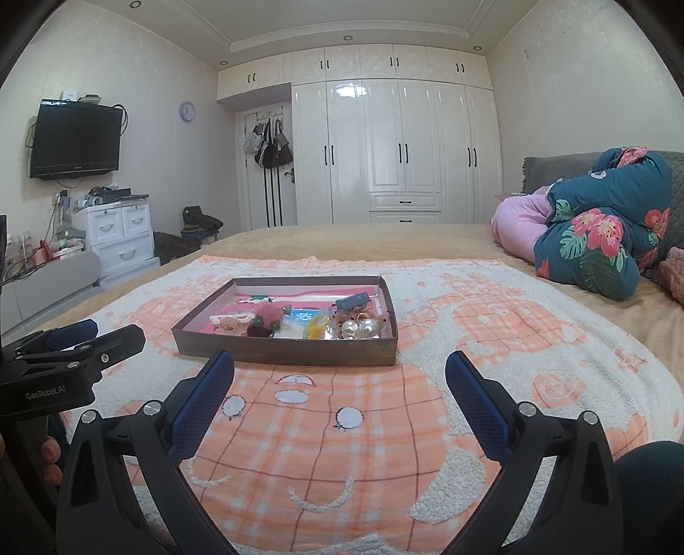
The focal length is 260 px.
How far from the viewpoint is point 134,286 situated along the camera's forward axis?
0.603 m

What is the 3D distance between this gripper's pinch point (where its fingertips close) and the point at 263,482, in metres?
0.125

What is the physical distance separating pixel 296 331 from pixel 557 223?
785 millimetres

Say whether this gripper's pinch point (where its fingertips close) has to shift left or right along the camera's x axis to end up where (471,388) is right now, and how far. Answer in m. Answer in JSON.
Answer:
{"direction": "right", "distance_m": 0.046}

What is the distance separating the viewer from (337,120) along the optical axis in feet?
8.189

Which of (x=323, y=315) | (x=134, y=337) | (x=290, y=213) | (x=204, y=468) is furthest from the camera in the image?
(x=290, y=213)

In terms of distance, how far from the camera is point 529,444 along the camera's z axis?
0.150 ft

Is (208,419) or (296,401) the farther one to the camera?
(296,401)

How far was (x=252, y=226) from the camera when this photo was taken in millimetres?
3526

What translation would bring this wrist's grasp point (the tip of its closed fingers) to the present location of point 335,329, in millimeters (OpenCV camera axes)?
(-6, 24, 193)

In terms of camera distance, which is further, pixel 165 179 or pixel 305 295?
pixel 165 179

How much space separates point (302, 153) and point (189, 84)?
1.621 m

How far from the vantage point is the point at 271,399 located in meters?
0.240

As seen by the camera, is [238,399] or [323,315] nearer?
[238,399]

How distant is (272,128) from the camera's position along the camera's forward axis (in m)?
3.001

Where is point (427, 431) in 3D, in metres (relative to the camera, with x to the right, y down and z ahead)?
(0.074, 0.127, 0.186)

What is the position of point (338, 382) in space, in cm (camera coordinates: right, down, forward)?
(-0.1, 11.1, 27.0)

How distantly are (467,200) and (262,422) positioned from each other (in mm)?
3000

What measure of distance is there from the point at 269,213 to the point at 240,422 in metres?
3.498

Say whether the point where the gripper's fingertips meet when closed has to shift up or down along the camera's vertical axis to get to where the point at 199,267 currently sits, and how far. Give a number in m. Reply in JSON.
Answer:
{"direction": "up", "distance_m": 0.077}

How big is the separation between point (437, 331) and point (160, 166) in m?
2.567

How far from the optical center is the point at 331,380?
0.273 m

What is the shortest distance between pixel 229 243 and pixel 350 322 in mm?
1104

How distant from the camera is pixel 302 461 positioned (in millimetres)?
165

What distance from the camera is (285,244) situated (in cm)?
112.9

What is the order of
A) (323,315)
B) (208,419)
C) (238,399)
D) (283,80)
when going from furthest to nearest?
1. (283,80)
2. (323,315)
3. (238,399)
4. (208,419)

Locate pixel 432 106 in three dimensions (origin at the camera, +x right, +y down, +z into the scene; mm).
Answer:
(1036, -1937, 2316)
